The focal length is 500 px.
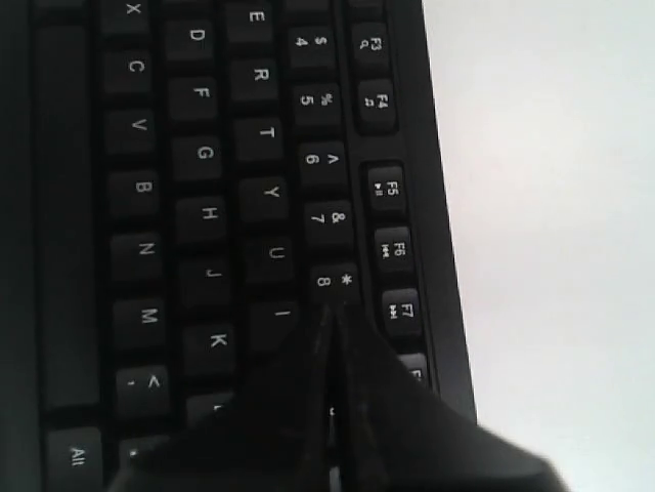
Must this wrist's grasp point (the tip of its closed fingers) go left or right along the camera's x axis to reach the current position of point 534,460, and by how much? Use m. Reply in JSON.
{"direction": "right", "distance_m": 0.022}

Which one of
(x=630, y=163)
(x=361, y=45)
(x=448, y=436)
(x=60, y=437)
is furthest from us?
(x=630, y=163)

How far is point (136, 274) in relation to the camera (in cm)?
14.6

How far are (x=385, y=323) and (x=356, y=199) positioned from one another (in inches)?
1.52

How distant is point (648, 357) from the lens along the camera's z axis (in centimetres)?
18.0

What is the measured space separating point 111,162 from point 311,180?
2.34 inches

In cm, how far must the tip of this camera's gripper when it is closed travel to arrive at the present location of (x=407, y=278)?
4.4

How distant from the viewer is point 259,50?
0.522ft

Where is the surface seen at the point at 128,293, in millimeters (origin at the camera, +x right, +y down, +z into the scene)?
(-57, 20, 145)

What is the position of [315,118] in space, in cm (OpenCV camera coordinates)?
(-0.3, -3.3, 15.6)

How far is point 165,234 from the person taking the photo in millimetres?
149

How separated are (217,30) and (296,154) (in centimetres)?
4.6

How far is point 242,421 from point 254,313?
0.081 metres

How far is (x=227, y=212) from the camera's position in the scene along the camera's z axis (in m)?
0.151

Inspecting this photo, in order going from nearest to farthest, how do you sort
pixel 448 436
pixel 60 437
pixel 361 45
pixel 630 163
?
pixel 448 436, pixel 60 437, pixel 361 45, pixel 630 163

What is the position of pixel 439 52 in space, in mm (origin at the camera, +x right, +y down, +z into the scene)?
(41, -63, 185)

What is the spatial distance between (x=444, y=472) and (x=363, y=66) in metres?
0.131

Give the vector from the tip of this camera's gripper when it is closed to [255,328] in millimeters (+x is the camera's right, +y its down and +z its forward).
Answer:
(-22, -4, 26)

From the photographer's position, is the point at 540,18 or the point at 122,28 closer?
the point at 122,28

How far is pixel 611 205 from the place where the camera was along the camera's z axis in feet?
0.609

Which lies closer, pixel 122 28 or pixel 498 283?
pixel 122 28

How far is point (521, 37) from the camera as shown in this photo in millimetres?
189

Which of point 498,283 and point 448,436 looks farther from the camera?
point 498,283

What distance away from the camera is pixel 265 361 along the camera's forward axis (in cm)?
14.6

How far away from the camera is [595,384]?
177mm

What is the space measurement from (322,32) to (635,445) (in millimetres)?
175

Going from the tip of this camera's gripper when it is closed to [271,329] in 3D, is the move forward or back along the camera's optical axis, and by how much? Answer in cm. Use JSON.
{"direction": "forward", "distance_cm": 2.7}
